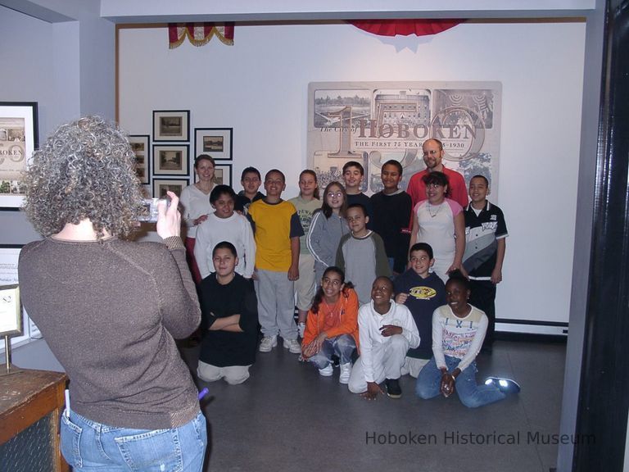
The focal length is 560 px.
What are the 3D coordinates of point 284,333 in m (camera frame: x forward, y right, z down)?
(4.71, -0.25, 0.82)

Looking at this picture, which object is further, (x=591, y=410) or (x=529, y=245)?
(x=529, y=245)

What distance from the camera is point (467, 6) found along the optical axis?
2652 mm

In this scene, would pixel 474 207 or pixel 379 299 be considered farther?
pixel 474 207

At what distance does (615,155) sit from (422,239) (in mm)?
2322

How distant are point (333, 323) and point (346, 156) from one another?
192cm

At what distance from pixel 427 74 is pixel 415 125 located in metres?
0.48

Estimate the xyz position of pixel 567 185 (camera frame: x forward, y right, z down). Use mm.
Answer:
(5098, 2281, -455)

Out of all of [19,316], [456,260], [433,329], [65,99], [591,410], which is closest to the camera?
[19,316]

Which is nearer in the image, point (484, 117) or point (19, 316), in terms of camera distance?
point (19, 316)

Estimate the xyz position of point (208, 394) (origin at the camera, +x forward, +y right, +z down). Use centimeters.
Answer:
(367, -69, 103)

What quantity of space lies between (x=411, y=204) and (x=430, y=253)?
685 millimetres

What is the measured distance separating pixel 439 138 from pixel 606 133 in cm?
308

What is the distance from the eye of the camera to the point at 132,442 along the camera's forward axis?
1.27 metres

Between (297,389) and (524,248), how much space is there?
8.68 feet

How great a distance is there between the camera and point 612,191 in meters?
2.22

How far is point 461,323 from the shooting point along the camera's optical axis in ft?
12.4

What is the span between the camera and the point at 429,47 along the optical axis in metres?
5.20

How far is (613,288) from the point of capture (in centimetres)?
224

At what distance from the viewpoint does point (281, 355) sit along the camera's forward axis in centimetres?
454

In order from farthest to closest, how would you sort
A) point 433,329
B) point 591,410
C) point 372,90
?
point 372,90, point 433,329, point 591,410

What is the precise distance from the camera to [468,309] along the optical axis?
3.86 meters

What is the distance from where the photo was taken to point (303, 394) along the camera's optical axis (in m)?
3.72
